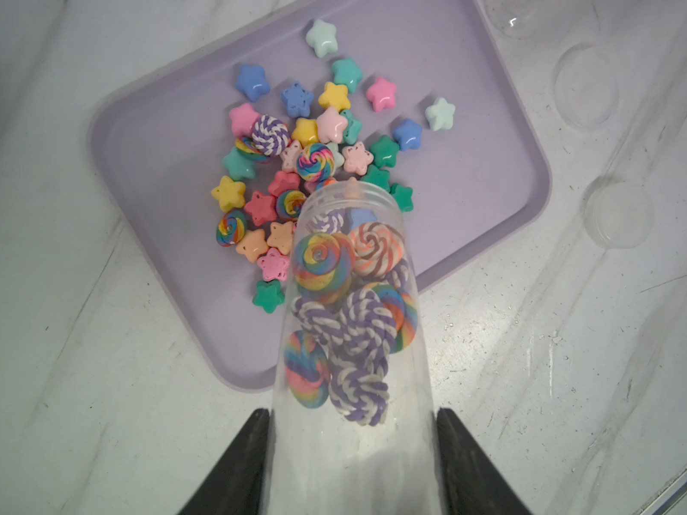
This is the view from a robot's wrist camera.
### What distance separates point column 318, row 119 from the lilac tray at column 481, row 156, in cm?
Just about 13.6 centimeters.

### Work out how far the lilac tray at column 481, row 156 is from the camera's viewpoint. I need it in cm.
Roughly 23.9 centimeters.

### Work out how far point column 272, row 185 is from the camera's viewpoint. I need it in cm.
20.3 centimeters from the camera.

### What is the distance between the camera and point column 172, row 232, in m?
Depth: 0.206 meters.

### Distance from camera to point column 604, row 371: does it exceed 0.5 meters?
No

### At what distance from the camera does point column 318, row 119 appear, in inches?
Around 8.1 inches.

